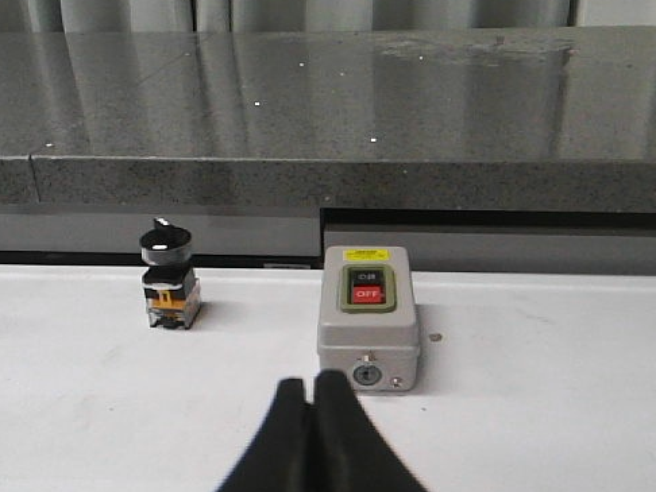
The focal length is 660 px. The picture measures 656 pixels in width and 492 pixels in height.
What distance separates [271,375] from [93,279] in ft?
0.64

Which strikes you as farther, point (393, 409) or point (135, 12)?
point (135, 12)

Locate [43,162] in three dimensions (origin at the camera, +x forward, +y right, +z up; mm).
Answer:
(502, -216, 64)

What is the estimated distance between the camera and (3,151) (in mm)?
515

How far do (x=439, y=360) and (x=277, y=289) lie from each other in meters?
0.14

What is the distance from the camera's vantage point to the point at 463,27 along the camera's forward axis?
1.08 metres

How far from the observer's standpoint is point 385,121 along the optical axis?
582mm

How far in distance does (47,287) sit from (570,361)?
15.14 inches

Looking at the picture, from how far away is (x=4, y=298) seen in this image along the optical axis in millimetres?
502

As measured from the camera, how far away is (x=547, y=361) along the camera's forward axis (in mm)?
425

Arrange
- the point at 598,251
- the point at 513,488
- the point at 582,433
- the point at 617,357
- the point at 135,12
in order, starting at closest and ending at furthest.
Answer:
1. the point at 513,488
2. the point at 582,433
3. the point at 617,357
4. the point at 598,251
5. the point at 135,12

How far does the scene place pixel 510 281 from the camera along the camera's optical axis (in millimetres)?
516

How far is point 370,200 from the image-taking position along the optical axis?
499 millimetres

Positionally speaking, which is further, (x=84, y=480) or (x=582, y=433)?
(x=582, y=433)

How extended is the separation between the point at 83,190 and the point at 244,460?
0.47m

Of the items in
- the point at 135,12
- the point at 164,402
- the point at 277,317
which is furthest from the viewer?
the point at 135,12

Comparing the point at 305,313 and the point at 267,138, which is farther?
the point at 267,138

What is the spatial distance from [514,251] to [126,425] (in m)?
0.32

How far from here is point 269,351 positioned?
1.437 feet

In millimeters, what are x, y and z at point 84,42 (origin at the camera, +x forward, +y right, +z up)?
(977, -360, 301)

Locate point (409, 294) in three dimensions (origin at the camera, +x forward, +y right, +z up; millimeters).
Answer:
(405, 49, -29)

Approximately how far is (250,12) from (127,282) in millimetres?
680

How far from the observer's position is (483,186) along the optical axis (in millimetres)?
487
